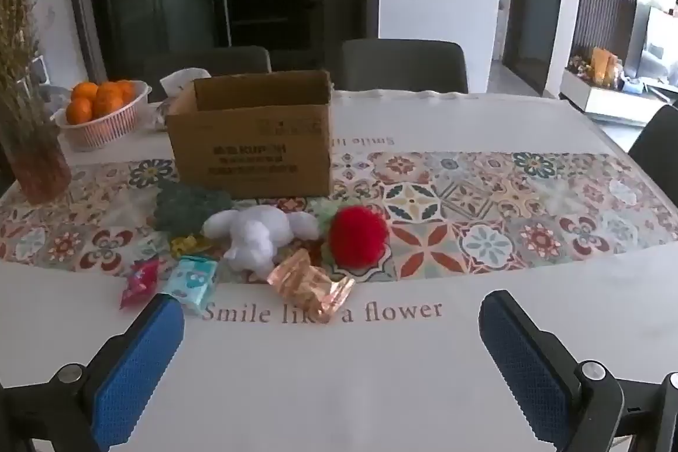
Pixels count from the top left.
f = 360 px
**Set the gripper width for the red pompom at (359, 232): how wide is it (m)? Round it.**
0.07 m, roughly.

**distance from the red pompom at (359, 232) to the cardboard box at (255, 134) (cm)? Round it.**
My estimate is 19 cm.

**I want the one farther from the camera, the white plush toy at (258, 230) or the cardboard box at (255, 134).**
It's the cardboard box.

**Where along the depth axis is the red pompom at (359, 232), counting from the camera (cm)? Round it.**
Somewhere near 41 cm.

